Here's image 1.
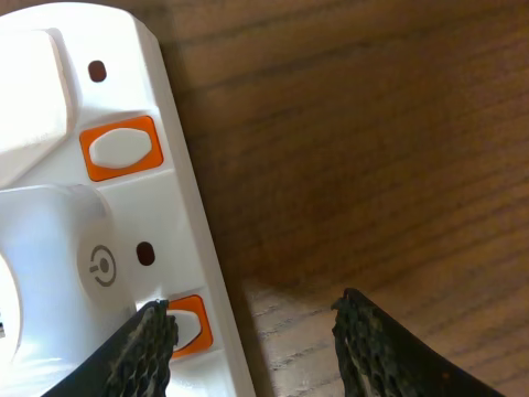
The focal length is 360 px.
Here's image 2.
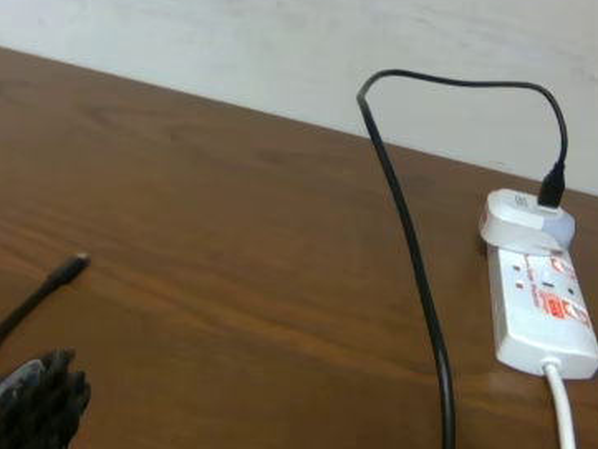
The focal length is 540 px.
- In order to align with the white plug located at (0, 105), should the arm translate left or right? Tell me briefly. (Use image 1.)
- Hmm, left.
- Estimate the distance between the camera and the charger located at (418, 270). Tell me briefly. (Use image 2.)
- Roughly 41.7 cm from the viewpoint.
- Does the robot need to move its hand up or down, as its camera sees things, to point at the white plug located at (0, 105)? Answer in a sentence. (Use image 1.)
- That's a move up.
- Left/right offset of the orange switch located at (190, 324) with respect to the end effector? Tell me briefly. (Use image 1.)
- Close to 1.4 cm to the left.
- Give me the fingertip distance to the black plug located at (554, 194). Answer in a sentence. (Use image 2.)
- The black plug located at (554, 194) is 38.8 cm away.
